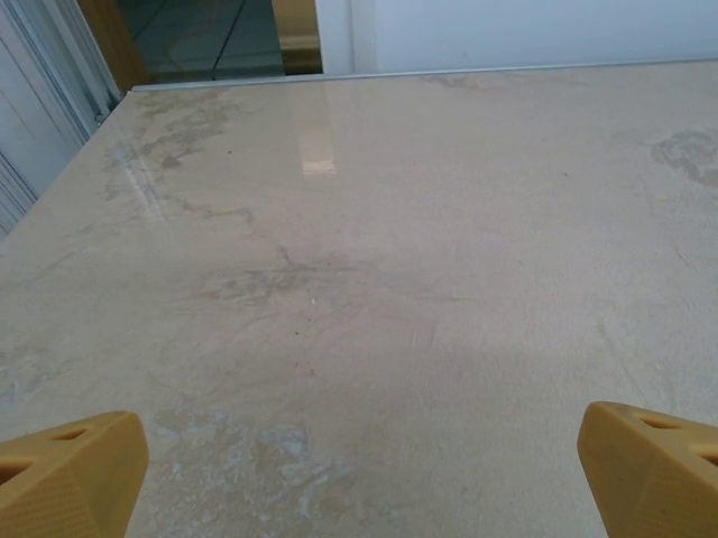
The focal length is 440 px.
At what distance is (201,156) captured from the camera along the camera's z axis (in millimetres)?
350

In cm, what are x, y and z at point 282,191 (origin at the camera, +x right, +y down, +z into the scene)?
(-5.2, -5.5, 31.1)

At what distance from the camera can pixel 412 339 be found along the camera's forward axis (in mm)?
219

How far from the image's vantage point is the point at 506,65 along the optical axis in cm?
48.2

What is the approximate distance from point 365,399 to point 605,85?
13.89 inches

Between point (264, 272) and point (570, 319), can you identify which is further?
point (264, 272)

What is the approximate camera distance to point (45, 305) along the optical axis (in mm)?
254

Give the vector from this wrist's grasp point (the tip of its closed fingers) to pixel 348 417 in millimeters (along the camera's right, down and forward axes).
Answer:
(-5, 31, 101)

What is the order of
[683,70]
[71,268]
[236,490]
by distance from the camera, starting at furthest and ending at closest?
1. [683,70]
2. [71,268]
3. [236,490]

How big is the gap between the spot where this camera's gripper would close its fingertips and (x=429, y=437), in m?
0.104

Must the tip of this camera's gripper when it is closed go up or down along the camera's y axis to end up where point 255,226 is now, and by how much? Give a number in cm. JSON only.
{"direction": "up", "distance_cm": 6.2}

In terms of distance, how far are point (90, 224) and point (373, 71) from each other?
1.134ft

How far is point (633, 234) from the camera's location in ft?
0.840

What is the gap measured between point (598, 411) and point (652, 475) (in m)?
0.016

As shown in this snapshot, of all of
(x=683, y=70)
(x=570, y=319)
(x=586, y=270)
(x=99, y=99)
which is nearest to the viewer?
(x=570, y=319)

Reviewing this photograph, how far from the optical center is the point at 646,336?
0.688 ft

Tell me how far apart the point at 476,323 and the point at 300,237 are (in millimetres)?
120

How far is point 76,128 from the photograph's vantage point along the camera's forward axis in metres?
0.432

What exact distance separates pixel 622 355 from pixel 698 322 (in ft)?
0.152

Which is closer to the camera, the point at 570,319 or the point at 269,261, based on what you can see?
the point at 570,319

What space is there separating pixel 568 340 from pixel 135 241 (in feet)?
0.866

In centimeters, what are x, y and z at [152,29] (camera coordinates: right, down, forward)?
(-104.8, -123.5, 224.6)

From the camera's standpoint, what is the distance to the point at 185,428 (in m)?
0.197

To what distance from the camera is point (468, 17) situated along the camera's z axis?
17.69 inches

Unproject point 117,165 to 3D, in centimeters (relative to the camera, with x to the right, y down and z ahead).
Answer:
(-19.1, -8.3, 35.1)

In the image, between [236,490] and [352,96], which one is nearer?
[236,490]

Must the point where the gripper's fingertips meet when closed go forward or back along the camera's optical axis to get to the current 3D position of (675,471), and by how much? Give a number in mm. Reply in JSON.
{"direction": "back", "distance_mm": 26}
